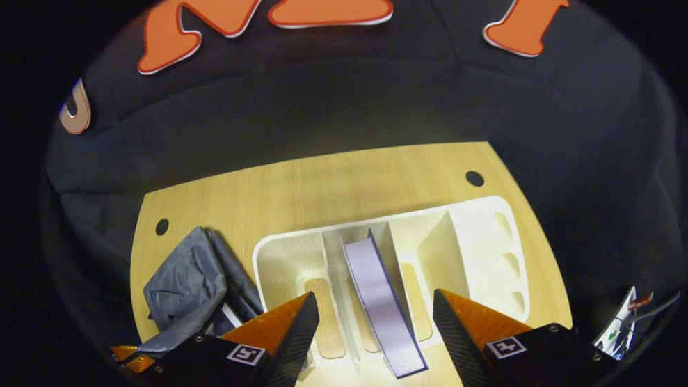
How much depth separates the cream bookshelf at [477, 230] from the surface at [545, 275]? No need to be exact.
8 centimetres farther.
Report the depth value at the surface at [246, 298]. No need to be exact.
I'd say 33 centimetres.
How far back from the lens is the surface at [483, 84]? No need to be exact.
Roughly 33 centimetres.
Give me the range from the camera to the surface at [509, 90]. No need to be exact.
Approximately 33 centimetres.
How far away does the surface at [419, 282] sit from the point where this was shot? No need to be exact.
The surface at [419, 282] sits about 39 centimetres away.
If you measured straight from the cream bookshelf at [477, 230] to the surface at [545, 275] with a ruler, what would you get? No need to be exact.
approx 37 centimetres
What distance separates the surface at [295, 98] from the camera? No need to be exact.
Roughly 34 centimetres from the viewpoint.
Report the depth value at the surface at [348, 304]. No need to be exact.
The surface at [348, 304] sits about 36 centimetres away.
